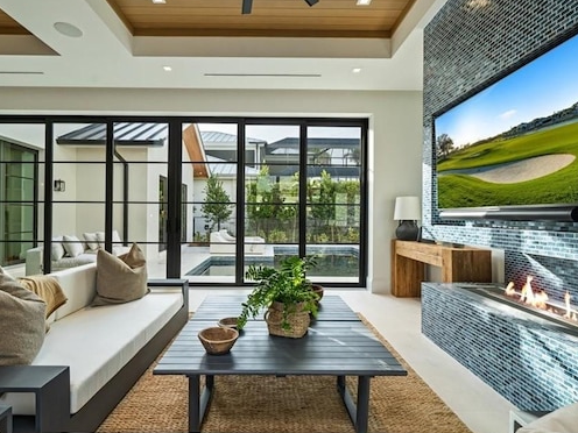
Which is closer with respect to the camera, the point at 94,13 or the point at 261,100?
the point at 94,13

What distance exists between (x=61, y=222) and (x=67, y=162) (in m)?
0.94

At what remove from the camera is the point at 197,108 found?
209 inches

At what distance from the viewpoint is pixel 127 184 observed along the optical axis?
5.61 meters

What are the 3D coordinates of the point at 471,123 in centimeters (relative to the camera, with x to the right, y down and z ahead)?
(145, -74, 301)

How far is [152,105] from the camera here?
5.28 metres

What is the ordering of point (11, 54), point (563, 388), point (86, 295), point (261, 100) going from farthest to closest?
1. point (261, 100)
2. point (11, 54)
3. point (86, 295)
4. point (563, 388)

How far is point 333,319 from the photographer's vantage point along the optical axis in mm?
2529

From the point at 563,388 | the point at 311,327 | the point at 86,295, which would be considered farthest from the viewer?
the point at 86,295

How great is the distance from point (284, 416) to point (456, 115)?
2.71 meters

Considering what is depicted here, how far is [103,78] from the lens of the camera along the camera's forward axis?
189 inches

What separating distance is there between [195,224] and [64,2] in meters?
3.28

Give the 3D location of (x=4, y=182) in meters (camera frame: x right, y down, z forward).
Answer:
(-4.40, -0.53, 5.55)

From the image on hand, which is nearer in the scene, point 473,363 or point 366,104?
point 473,363

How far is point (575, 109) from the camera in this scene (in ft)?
6.65

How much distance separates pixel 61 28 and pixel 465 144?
386 centimetres

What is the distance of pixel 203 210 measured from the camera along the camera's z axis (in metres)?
5.66

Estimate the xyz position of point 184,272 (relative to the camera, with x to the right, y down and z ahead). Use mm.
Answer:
(-1629, 878, 5715)

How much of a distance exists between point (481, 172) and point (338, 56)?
2.17 m

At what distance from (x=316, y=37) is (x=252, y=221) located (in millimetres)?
2734

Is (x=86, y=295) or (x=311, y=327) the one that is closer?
(x=311, y=327)

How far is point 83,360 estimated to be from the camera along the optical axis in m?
1.85

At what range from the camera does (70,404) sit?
154 centimetres
